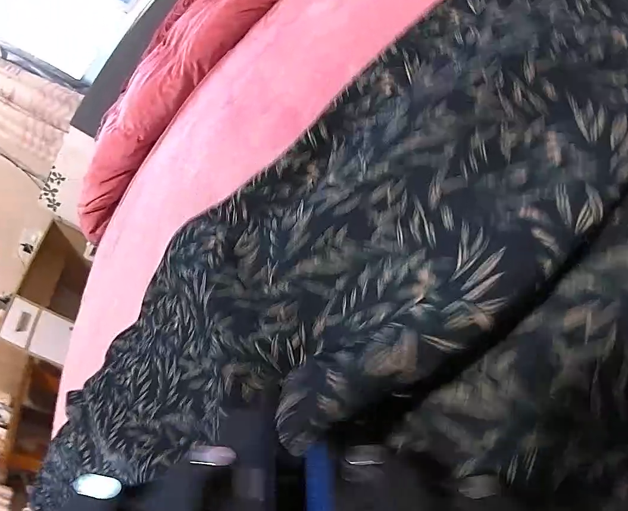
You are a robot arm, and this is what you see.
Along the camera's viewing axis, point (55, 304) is 169.2 centimeters out.
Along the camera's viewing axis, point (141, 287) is 36.8 centimeters out.
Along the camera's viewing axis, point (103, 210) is 103.0 centimeters out.
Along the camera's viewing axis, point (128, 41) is 137.1 centimeters out.
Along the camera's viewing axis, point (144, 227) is 49.6 centimeters out.
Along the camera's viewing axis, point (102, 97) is 147.1 centimeters out.
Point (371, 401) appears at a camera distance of 9.8 centimeters.
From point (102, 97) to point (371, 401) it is 190.9 centimeters.
